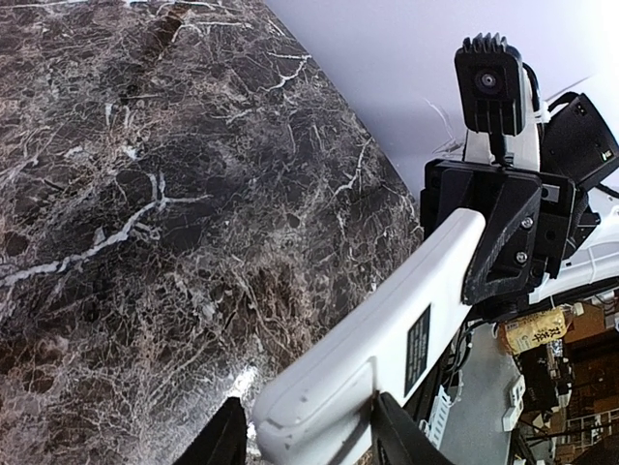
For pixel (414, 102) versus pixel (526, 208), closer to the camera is pixel (526, 208).
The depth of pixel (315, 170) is 391 millimetres.
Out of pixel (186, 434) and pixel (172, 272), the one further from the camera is pixel (172, 272).
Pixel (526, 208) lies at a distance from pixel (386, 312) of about 110 millimetres.
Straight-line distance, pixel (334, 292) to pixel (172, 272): 171 millimetres.
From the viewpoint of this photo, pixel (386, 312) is 93 millimetres away.
